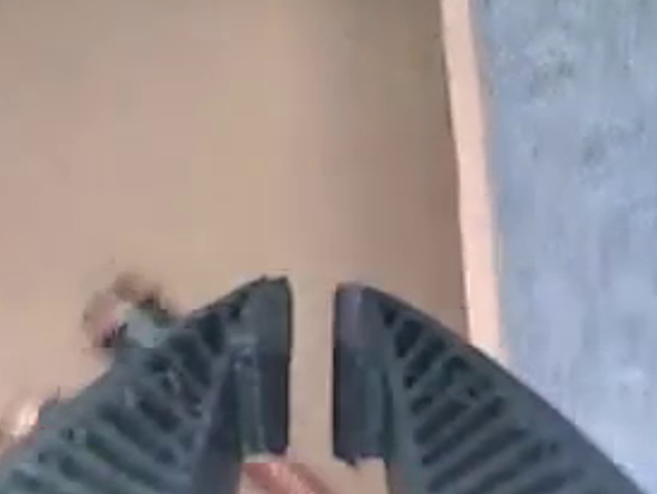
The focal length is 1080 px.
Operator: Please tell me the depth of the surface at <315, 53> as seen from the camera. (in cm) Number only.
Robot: 26.8
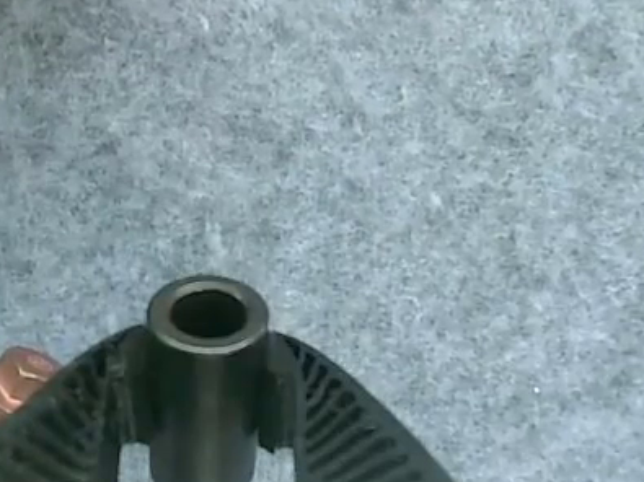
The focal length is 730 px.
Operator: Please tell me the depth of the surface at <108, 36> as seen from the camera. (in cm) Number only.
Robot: 15.7
